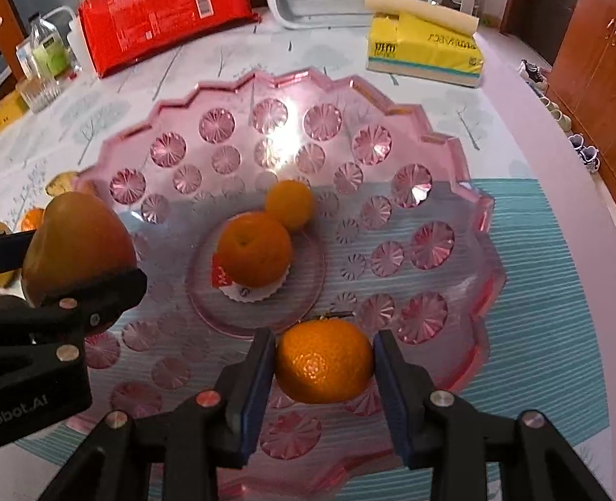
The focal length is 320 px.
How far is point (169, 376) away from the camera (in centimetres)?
15.7

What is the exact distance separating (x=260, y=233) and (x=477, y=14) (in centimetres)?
333.3

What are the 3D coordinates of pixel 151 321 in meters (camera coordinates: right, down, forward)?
(-0.101, 0.045, 0.183)

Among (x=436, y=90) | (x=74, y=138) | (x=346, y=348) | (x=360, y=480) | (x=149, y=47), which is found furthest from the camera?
(x=149, y=47)

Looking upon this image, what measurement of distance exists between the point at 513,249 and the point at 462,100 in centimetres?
19.2

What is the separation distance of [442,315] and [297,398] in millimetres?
78

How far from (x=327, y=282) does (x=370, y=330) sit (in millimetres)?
49

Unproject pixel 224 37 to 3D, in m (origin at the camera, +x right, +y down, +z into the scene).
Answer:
(-0.142, -0.350, 0.421)

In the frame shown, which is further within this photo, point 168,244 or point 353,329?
point 168,244

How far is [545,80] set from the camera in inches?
57.50

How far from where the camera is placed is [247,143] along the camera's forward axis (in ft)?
0.777

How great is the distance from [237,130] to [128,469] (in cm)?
23.4

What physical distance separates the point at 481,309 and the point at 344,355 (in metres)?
0.067

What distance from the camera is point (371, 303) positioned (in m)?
0.178

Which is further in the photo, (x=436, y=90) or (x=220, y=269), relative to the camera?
(x=436, y=90)

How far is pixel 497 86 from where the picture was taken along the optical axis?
311 millimetres

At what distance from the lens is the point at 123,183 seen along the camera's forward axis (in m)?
0.208

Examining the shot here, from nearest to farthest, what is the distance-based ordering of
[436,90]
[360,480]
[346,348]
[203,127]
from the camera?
1. [346,348]
2. [360,480]
3. [203,127]
4. [436,90]

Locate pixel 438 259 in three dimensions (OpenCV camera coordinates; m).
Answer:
(0.070, 0.004, 0.160)

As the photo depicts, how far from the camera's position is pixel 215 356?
18.0 cm

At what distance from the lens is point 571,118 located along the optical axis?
1276 mm

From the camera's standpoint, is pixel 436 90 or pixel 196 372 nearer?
pixel 196 372

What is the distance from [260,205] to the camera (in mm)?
237
